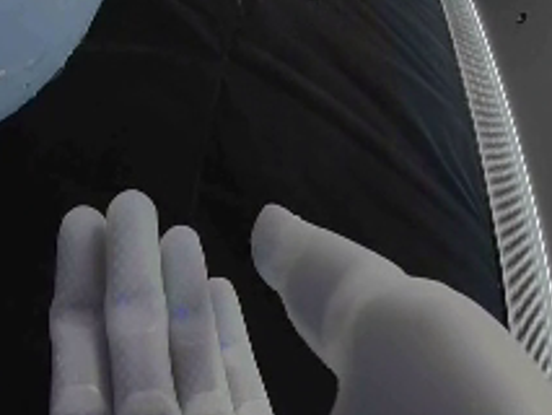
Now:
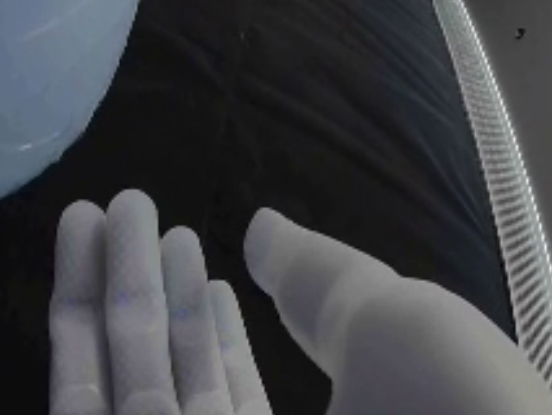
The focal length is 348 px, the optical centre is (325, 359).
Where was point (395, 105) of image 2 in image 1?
[392, 80]
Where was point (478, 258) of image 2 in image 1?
[472, 239]
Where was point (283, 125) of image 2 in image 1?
[278, 93]
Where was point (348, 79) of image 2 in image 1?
[346, 51]
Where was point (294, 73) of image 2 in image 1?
[290, 42]
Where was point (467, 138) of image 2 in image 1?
[465, 119]
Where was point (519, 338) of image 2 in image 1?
[511, 324]
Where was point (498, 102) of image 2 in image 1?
[497, 85]
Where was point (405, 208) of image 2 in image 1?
[399, 184]
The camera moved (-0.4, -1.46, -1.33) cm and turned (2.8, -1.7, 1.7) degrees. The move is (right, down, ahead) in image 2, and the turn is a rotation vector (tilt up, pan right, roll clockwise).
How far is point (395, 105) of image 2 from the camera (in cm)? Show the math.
Same point in image 1: (392, 80)
Lens distortion: too large to triangulate
Depth ~ 132.9 cm
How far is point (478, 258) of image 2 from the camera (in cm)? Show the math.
Same point in image 1: (472, 239)
Lens distortion: too large to triangulate
Depth ~ 135.3 cm
